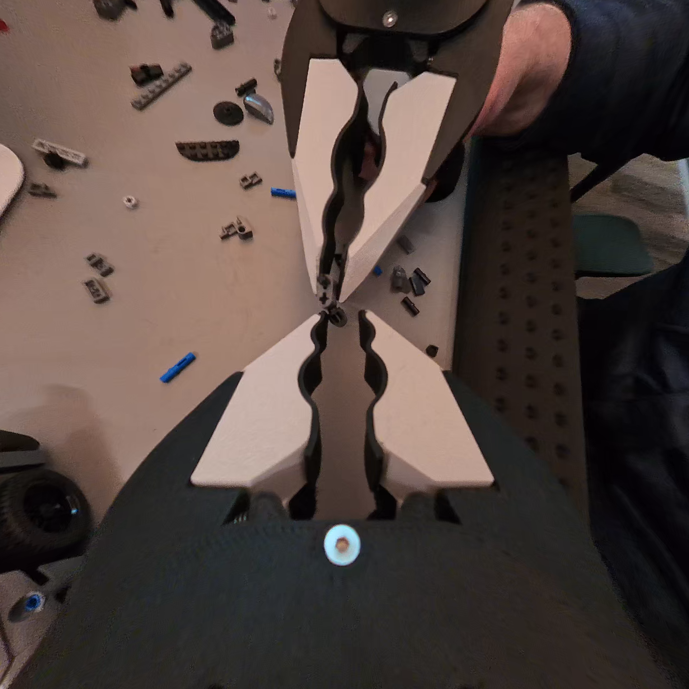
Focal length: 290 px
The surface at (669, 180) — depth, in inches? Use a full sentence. The surface at (669, 180) sits 60.0 inches from the camera.
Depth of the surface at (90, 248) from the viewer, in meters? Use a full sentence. The surface at (90, 248) is at a depth of 0.197 meters.
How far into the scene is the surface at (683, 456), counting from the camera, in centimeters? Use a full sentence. Measured from the camera, the surface at (683, 456) is 21.8 centimeters away.
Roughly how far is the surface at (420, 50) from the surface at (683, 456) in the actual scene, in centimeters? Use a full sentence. The Euclidean distance from the surface at (420, 50) to the surface at (683, 456) measures 31.9 centimeters.
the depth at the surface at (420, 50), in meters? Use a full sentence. From the lens, the surface at (420, 50) is about 0.118 meters away.
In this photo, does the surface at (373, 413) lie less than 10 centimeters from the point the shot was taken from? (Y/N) Y
